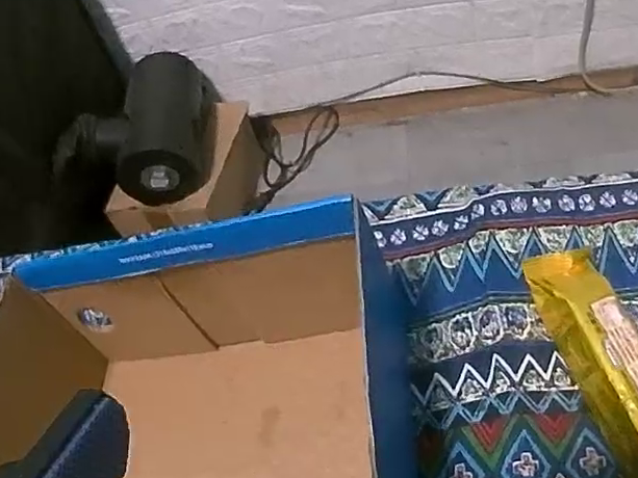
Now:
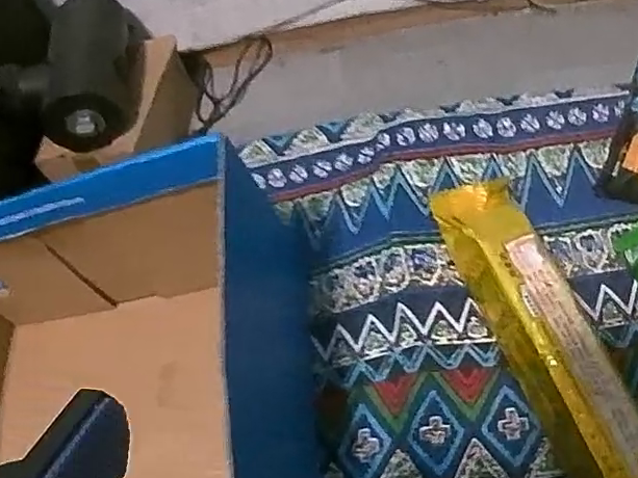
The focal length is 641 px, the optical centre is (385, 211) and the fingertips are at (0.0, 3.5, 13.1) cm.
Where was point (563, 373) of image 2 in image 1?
out of view
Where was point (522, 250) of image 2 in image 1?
[606, 310]
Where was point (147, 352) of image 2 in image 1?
[251, 396]
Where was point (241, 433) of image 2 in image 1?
[381, 467]
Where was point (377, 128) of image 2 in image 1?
[471, 199]
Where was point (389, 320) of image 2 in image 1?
[484, 369]
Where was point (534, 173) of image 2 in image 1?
[610, 243]
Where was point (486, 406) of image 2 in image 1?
[569, 446]
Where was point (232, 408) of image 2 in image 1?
[376, 444]
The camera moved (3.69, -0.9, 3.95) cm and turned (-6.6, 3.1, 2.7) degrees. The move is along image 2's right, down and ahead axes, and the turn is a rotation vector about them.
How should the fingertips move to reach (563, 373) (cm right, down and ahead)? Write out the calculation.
In image 1: out of view, so can't triangulate
Depth: about 26.2 cm
Right of the camera: about 7.7 cm
Down from the camera: about 7.0 cm
From the fingertips = (right, down, depth) - fingertips = (7.7, 7.0, 26.2) - (0.0, 3.5, 13.1) = (7.7, 3.5, 13.1) cm
Between the fingers? no
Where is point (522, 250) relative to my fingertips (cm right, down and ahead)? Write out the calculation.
In image 1: (606, 310)
Lens distortion: too large to triangulate
Depth: about 29.3 cm
Right of the camera: about 6.4 cm
Down from the camera: about 1.9 cm
From the fingertips = (right, down, depth) - fingertips = (6.4, 1.9, 29.3) - (0.0, 3.5, 13.1) = (6.4, -1.6, 16.2) cm
Between the fingers? no
